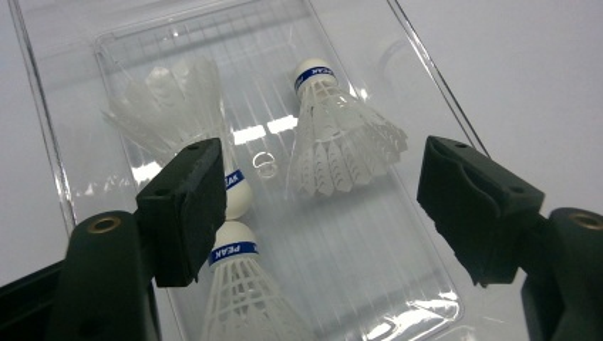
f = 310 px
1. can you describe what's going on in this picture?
a clear plastic container sits on a pale surface with three white shuttlecocks inside, each with a blue band near its base. the dark jaws of a gripper reach in from the left and right sides.
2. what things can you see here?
three shuttlecocks, a clear container, dark gripper jaws
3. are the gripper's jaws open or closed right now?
they're open, with a wide gap between them.
4. Tell me the distance from the viewpoint to the tray located at [397, 235]. In centimetres, please. Answer in a sentence.
The tray located at [397, 235] sits about 19.0 centimeters away.
5. how far away is the surface at [20, 249] from the tray located at [397, 235]
In centimetres, please. Tell me briefly.
Just about 21.4 centimeters.
